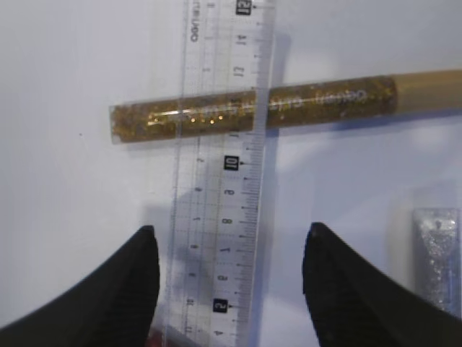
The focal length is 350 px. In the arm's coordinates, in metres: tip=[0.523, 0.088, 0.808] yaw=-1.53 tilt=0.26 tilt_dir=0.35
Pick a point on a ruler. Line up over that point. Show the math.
Ruler: pixel (224, 181)
Going straight down, the gripper lands at: (229, 233)
Gap right in the image ≈ -0.002 m
Gap up in the image ≈ 0.017 m
Image right, in the arm's axes = (cos(yaw), sin(yaw)) = (cos(-1.53), sin(-1.53)) = (0.041, -0.999)
Image up, in the arm's axes = (-sin(yaw), cos(yaw)) = (0.999, 0.041)
Move = gap right · image right + gap up · image up = -0.002 · (0.041, -0.999) + 0.017 · (0.999, 0.041) = (0.017, 0.003) m
Goal = tip + move = (0.523, 0.088) + (0.017, 0.003) = (0.540, 0.091) m
Length of the move = √(0.017² + 0.003²) = 0.017 m
Lined up before the move (within 0.02 m)? 0.017 < 0.02, so yes
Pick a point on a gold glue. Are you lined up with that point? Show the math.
Gold glue: pixel (253, 108)
Going straight down, the gripper lands at: (229, 233)
Gap right in the image ≈ 0.008 m
Gap up in the image ≈ 0.043 m
Image right, in the arm's axes = (cos(yaw), sin(yaw)) = (cos(-1.53), sin(-1.53)) = (0.041, -0.999)
Image up, in the arm's axes = (-sin(yaw), cos(yaw)) = (0.999, 0.041)
Move = gap right · image right + gap up · image up = 0.008 · (0.041, -0.999) + 0.043 · (0.999, 0.041) = (0.043, -0.006) m
Goal = tip + move = (0.523, 0.088) + (0.043, -0.006) = (0.566, 0.082) m
Length of the move = √(0.043² + (-0.006)²) = 0.043 m
Lined up (within 0.02 m)? 0.043 ≥ 0.02, so no
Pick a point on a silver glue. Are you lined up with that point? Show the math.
Silver glue: pixel (437, 253)
Going straight down, the gripper lands at: (229, 233)
Gap right in the image ≈ 0.072 m
Gap up in the image ≈ -0.007 m
Image right, in the arm's axes = (cos(yaw), sin(yaw)) = (cos(-1.53), sin(-1.53)) = (0.041, -0.999)
Image up, in the arm's axes = (-sin(yaw), cos(yaw)) = (0.999, 0.041)
Move = gap right · image right + gap up · image up = 0.072 · (0.041, -0.999) + (-0.007) · (0.999, 0.041) = (-0.004, -0.072) m
Goal = tip + move = (0.523, 0.088) + (-0.004, -0.072) = (0.519, 0.016) m
Length of the move = √((-0.004)² + (-0.072)²) = 0.072 m
Lined up (within 0.02 m)? 0.072 ≥ 0.02, so no
